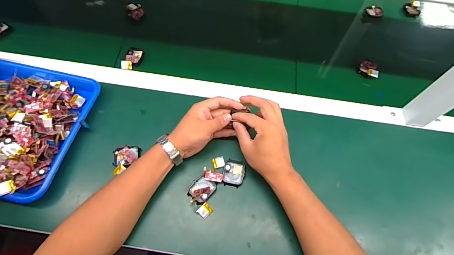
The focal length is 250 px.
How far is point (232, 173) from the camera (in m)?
0.46
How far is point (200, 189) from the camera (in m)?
0.43
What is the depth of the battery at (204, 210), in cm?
43.0
